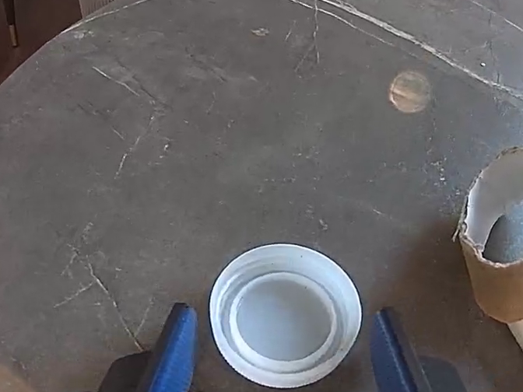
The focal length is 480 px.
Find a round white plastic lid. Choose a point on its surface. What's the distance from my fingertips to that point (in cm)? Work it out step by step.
Where the fingertips would meet: at (281, 320), depth ≈ 13.1 cm
Round white plastic lid: at (284, 306), depth ≈ 12.8 cm
Ahead = object depth − fingertip depth = 12.8 − 13.1 = -0.3 cm
Right of the fingertips ≈ 0.1 cm
Down from the fingertips ≈ -0.5 cm
Straight-line distance = √(ahead² + right² + down²) = √((-0.3)² + 0.1² + (-0.5)²) = 0.6 cm
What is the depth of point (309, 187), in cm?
16.4
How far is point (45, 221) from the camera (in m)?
0.146
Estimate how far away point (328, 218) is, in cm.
15.7
